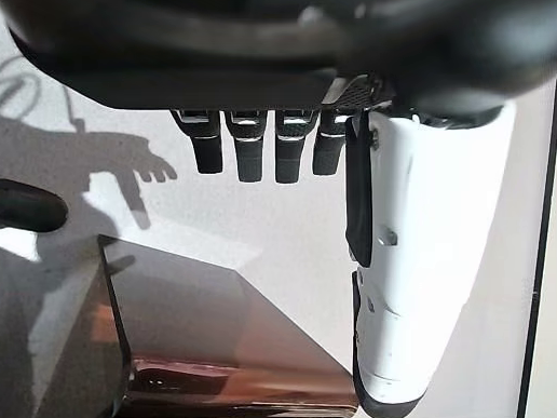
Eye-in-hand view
depth from camera for the spot at pixel <331, 313>
Use metres.
0.940 metres
If you stretched a string from the spot at pixel <69, 331> straight to the spot at pixel <17, 314>, how long would it be, in metres?
0.080 metres
Could you check which is nearer to the camera, the brown box seen at <208, 327> or the spot at pixel <17, 314>?
the brown box seen at <208, 327>
What depth would a depth sensor at the camera report for the spot at pixel <227, 227>, in metres?
0.751 metres
In this picture, how far from the camera is the spot at pixel <548, 304>, in metres?
1.755 metres
If you measured from the camera, would the spot at pixel <69, 331> or the spot at pixel <508, 361> be closer?
the spot at pixel <69, 331>
At what distance from the camera does the spot at pixel <70, 125> appear, in metres?
0.575 metres
need distance the spot at pixel <227, 227> to the brown box seen at <208, 327>
Use metres.
0.387 metres
